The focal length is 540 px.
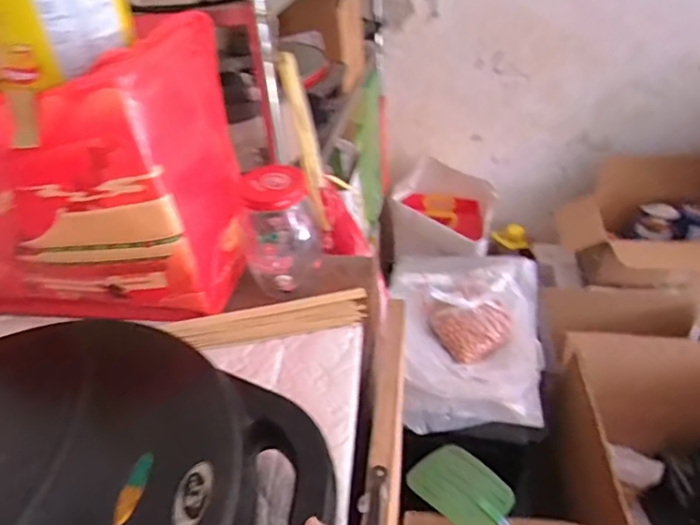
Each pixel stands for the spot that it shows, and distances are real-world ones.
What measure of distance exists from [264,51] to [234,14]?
5.4 cm

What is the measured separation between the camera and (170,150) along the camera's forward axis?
23.01 inches

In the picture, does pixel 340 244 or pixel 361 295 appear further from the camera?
pixel 340 244

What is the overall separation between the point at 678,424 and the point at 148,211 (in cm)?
119.9

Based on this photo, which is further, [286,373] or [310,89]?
[310,89]

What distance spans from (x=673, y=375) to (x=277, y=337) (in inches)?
36.15

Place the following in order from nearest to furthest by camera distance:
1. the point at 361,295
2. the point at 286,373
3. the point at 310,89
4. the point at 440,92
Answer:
the point at 286,373 < the point at 361,295 < the point at 310,89 < the point at 440,92

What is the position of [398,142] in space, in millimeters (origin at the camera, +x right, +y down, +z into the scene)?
(162, -410, 1837)

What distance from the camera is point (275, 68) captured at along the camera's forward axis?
664 millimetres

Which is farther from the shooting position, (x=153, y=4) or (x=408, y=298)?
(x=408, y=298)

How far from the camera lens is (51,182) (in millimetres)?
519

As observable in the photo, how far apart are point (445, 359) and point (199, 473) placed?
773 mm

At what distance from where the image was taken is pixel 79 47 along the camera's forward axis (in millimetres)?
468

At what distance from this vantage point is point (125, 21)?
20.19 inches

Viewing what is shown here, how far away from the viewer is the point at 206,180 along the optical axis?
2.063ft

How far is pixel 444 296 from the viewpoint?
3.864 ft

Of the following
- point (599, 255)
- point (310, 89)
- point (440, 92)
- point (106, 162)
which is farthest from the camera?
point (440, 92)

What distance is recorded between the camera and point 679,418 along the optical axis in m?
1.21

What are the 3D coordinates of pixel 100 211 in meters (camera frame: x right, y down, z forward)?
(-0.264, -0.053, 0.552)

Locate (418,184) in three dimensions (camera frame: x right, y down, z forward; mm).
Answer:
(230, -264, 1831)

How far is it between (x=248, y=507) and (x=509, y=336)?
2.758ft

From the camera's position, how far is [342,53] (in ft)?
3.69

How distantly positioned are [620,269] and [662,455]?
44.9cm
